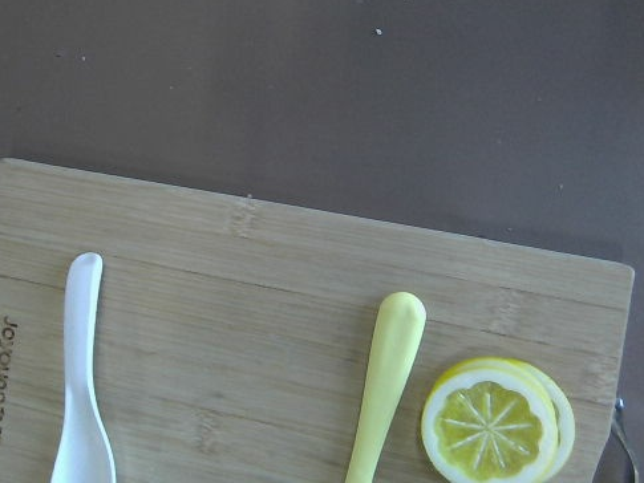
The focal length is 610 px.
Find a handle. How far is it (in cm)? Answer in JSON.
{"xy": [86, 270], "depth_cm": 32.0}
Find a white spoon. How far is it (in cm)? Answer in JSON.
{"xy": [84, 459], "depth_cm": 31.7}
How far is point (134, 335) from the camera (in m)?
0.325
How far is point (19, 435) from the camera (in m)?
0.334
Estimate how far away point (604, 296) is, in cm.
28.7
